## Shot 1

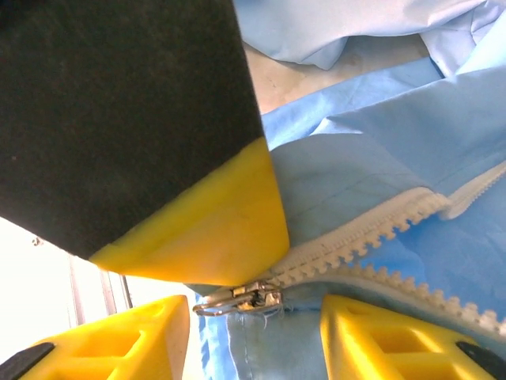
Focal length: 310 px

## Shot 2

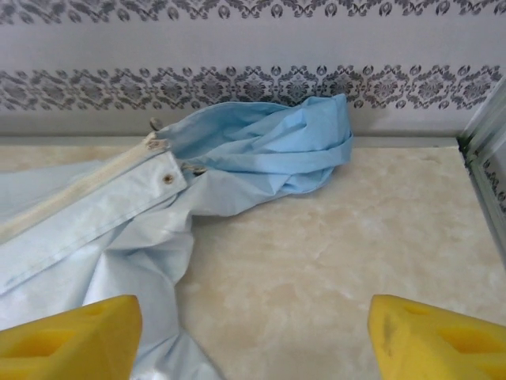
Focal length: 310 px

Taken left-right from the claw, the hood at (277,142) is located 0.029 meters right.
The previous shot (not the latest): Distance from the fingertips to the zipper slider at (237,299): 0.015 meters.
